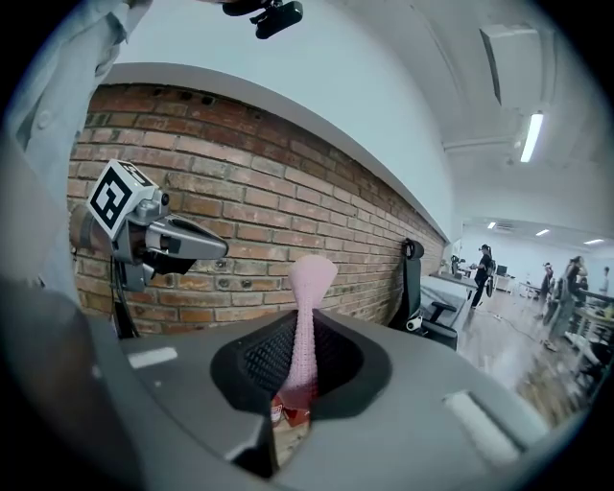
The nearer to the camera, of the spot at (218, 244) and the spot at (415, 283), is the spot at (218, 244).
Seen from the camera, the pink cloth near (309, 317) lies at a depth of 95 millimetres.
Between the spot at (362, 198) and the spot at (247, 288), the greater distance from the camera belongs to the spot at (362, 198).
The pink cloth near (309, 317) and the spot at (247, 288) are 459 millimetres apart.
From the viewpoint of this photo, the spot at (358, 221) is 758 millimetres away.
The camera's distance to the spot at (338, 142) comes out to 520 millimetres.
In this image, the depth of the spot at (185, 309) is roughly 373 millimetres.
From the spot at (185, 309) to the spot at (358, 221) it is 854 millimetres.
